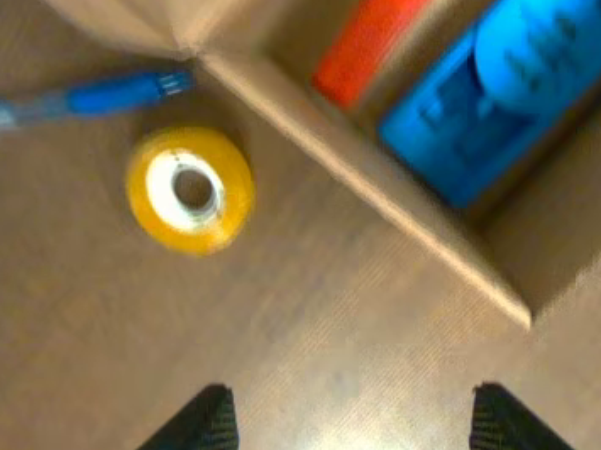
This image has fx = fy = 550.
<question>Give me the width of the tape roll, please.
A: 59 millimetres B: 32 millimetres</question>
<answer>A: 59 millimetres</answer>
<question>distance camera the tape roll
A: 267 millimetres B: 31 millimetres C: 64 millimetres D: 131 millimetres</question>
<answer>A: 267 millimetres</answer>
